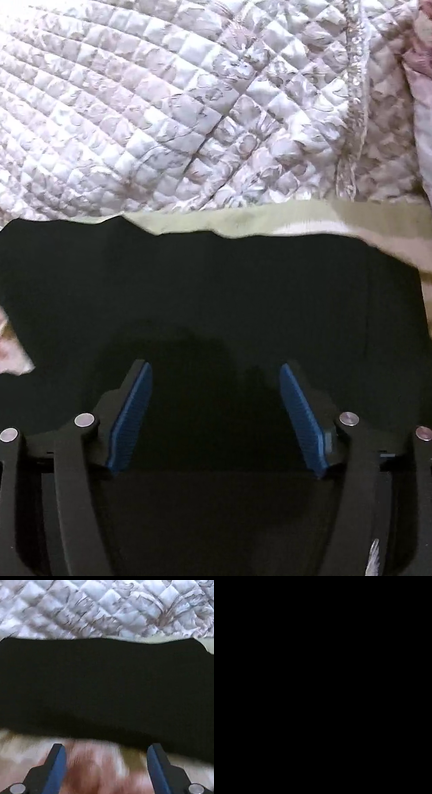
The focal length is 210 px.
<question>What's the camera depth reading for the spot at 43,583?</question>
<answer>About 271 millimeters</answer>
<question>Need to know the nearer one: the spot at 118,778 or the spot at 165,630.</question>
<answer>The spot at 118,778</answer>
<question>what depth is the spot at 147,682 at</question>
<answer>About 213 millimeters</answer>
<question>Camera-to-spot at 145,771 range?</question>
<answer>About 184 millimeters</answer>
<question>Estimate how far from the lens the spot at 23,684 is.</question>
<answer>About 205 millimeters</answer>
